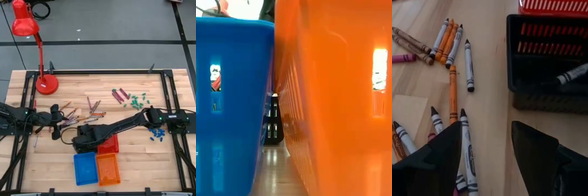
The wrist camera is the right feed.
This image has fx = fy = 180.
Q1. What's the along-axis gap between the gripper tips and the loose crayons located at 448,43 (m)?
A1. 0.167 metres

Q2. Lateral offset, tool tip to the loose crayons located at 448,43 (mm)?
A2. Left by 47 millimetres

